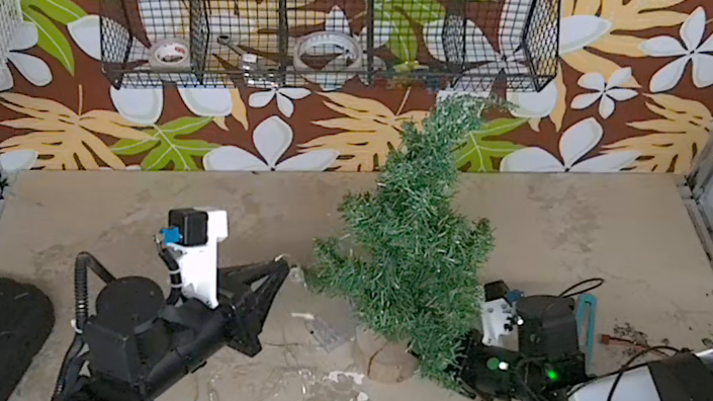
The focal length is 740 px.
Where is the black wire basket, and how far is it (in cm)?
(233, 7), 101.8 cm
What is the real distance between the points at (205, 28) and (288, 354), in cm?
46.4
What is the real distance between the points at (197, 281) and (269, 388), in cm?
33.5
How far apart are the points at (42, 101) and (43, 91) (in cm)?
1.9
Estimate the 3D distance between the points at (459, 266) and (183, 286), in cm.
29.5
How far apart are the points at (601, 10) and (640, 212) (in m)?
0.35
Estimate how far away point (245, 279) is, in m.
0.71
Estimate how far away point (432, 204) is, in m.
0.71
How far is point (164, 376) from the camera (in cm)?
66.8
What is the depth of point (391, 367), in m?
0.97
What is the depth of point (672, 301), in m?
1.08
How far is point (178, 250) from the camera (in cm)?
68.0
